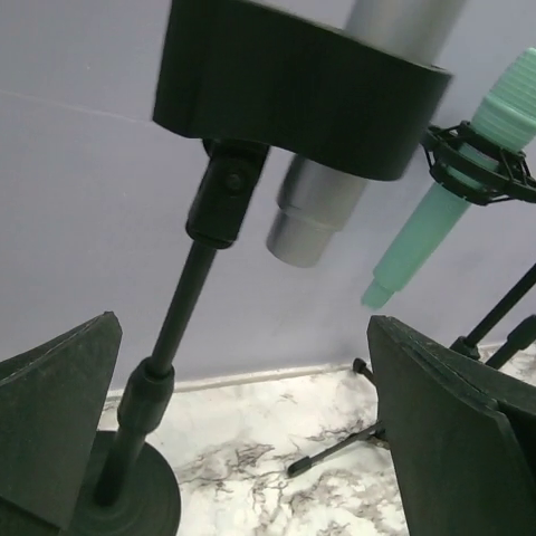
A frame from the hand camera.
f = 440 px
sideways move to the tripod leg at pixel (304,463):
4.1 cm right
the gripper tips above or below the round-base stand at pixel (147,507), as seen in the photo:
Above
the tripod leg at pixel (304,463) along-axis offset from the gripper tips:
3.5 cm
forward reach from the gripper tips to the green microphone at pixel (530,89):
18.9 cm
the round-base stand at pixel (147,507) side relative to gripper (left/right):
Left
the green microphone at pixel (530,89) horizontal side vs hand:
Right
